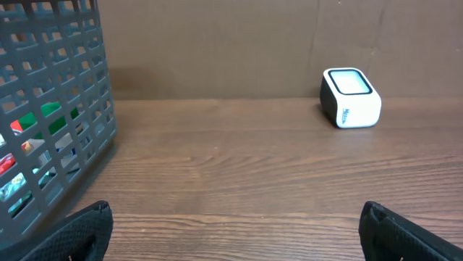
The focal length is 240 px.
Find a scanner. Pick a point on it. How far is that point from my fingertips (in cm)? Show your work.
Where the fingertips would meet: pixel (230, 215), depth ~ 9.5 cm
Scanner: pixel (350, 98), depth ~ 44.7 cm
Ahead = object depth - fingertip depth = 44.7 - 9.5 = 35.2 cm
Right of the fingertips ~ 22.6 cm
Down from the fingertips ~ -9.8 cm
Total distance = sqrt(ahead**2 + right**2 + down**2) = sqrt(35.2**2 + 22.6**2 + (-9.8)**2) = 43.0 cm
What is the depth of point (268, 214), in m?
0.30
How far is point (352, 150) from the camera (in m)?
0.41
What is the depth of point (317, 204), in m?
0.31
